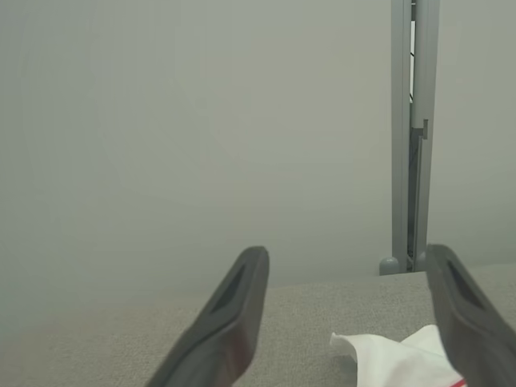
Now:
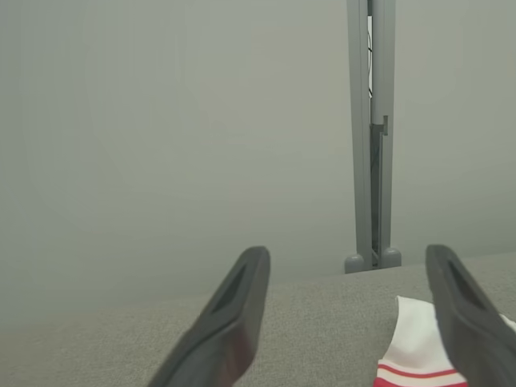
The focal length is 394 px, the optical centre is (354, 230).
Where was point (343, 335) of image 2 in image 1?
[383, 334]
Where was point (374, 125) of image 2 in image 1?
[414, 129]
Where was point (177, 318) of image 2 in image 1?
hidden
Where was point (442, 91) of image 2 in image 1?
[483, 95]
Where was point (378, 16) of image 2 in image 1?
[422, 21]
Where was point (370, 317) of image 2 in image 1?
[409, 318]
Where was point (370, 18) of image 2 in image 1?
[413, 23]
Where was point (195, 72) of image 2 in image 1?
[242, 75]
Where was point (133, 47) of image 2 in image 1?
[184, 51]
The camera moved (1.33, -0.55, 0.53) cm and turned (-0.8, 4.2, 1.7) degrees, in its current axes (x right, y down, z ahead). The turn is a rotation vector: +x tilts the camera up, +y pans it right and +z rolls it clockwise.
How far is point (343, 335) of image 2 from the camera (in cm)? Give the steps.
Same point in image 1: (383, 334)
Lens distortion: small
With the camera's turn undone = (383, 334) rotated by (0.8, -4.2, -1.7) degrees = (357, 327)
Shift in x = 357 − 343 = 14 px
Pixels from centre = 357 − 354 = 3 px
Depth = (focal length × move right − pixels from centre × move ahead) / shift = (394 × 1.33 − 3 × 0.53) / 14 = (524.02 − 1.59) / 14 = 522.43 / 14 = 37.3 cm
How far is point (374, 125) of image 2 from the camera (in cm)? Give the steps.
Same point in image 1: (414, 129)
Lens distortion: small
With the camera's turn undone = (414, 129) rotated by (0.8, -4.2, -1.7) degrees = (382, 123)
Shift in x = 382 − 374 = 8 px, too small to triangulate
Depth ≈ 68.7 cm
